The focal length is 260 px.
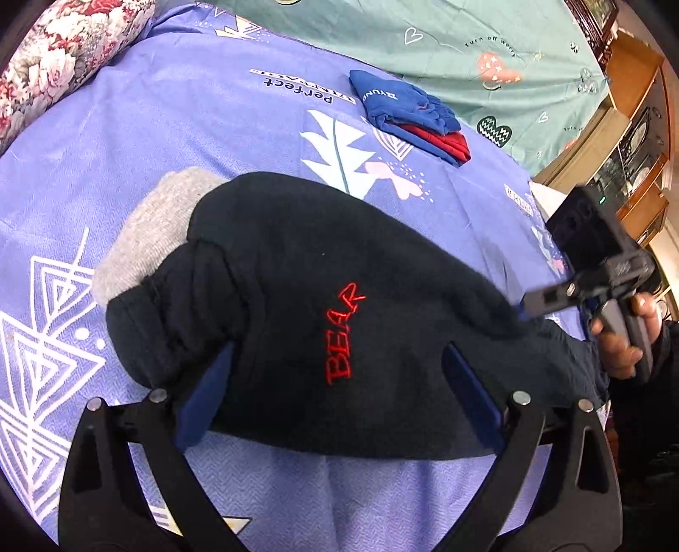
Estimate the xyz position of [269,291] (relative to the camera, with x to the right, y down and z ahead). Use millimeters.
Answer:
(-32, 9, 115)

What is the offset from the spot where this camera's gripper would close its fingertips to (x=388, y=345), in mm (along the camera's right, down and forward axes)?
(27, 6, 7)

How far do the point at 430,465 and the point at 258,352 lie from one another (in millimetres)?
119

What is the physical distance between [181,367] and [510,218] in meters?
0.584

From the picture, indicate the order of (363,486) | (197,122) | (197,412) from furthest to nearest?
(197,122) > (363,486) > (197,412)

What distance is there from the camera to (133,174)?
0.489ft

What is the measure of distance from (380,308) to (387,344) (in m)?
0.021

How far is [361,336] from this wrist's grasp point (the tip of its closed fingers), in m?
0.012

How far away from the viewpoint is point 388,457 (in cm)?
10.5

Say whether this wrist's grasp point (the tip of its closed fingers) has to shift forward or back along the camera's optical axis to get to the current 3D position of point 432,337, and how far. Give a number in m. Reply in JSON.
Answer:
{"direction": "forward", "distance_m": 0.025}

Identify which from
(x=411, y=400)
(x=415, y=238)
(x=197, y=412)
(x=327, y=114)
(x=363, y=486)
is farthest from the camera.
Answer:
(x=327, y=114)

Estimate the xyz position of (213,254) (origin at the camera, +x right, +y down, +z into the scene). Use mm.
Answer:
(-54, -7, 103)

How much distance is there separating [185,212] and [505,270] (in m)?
0.376

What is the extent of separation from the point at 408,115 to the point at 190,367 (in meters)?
0.413

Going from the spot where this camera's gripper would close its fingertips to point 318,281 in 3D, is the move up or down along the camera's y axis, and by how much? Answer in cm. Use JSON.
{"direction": "up", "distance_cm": 2.9}

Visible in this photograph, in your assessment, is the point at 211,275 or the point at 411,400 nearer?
the point at 211,275

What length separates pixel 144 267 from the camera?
0.294 ft

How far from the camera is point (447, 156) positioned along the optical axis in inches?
15.90

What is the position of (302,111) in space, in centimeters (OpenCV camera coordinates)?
(-4.6, -19.9, 28.5)

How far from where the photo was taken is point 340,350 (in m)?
0.124

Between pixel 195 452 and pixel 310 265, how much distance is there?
10.7 centimetres

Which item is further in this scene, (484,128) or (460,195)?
(484,128)

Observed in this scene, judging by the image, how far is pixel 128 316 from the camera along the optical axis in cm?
7.4

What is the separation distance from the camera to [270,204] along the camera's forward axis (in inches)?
4.83

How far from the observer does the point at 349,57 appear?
44.9cm

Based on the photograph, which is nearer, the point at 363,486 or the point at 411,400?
the point at 363,486

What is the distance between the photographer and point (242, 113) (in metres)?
0.240
